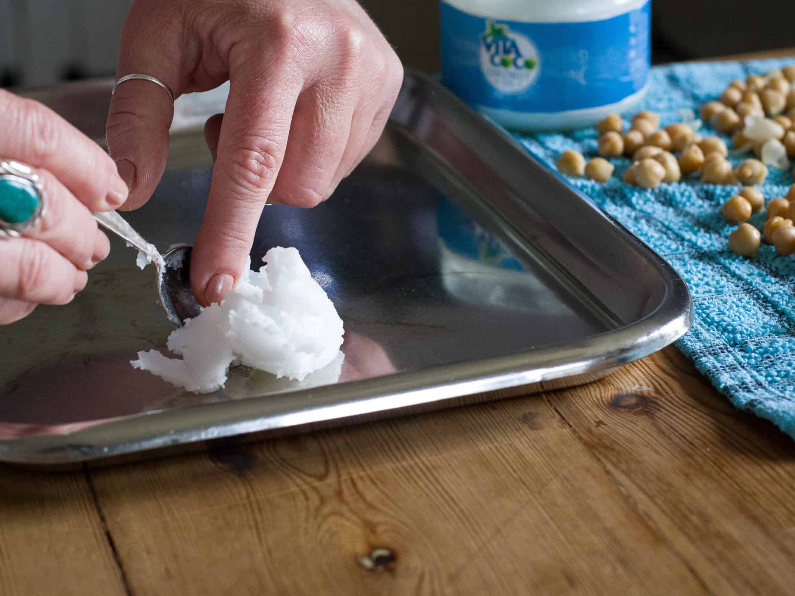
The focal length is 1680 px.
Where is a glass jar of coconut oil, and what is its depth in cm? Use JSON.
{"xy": [545, 16], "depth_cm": 69.4}
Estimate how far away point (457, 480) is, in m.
0.469
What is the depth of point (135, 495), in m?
0.467
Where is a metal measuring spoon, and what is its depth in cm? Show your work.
Pixel: (162, 266)
Endpoints: (113, 211), (197, 313)
Size in pixels = sqrt((197 - 113)^2 + (313 - 211)^2) = 132 px
Actual size: about 4.2 cm
Depth = focal length * actual size / size in pixels = 1680 * 4.2 / 132 = 53.5 cm
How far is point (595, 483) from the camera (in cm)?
46.7
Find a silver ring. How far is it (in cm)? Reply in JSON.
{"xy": [6, 199], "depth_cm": 43.9}
